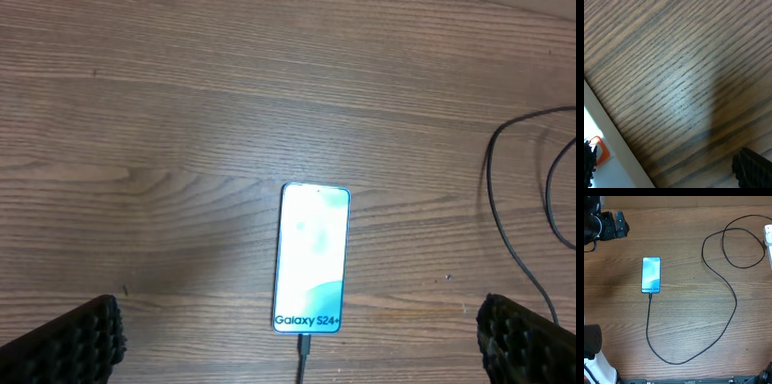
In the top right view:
From the tips of the fingers, how far is it to the orange-red switch @ 599,149, in centimetres? -> 4.5 centimeters
